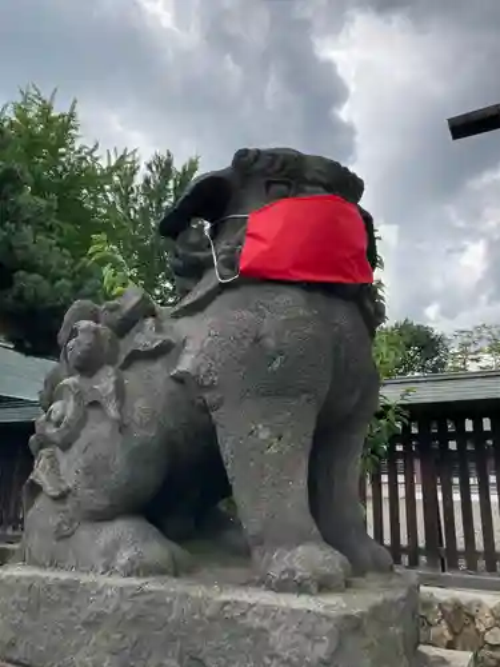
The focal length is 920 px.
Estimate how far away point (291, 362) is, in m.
1.94
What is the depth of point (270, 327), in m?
1.96
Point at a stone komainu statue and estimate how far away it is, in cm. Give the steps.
Location: (215, 406)
Endpoints: (135, 574), (331, 162)
Apparent size = √((331 − 135)² + (574 − 162)²) = 456 px
Physical size ≈ 102.0 cm
Distance from the camera = focal length × physical size / apparent size = 920 × 102.0 / 456 = 205.8 cm
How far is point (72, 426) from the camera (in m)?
2.13
